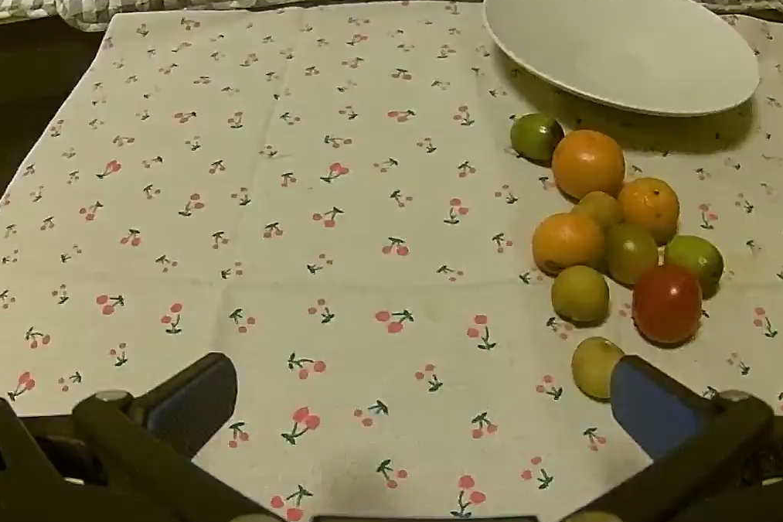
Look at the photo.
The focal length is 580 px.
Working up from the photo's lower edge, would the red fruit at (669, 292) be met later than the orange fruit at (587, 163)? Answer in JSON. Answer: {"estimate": "no"}
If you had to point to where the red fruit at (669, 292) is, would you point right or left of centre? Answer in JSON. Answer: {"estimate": "right"}
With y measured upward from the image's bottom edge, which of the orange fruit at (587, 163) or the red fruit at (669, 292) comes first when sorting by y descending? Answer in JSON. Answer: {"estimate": "the orange fruit"}
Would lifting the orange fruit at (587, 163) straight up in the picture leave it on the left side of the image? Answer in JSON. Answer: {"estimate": "no"}
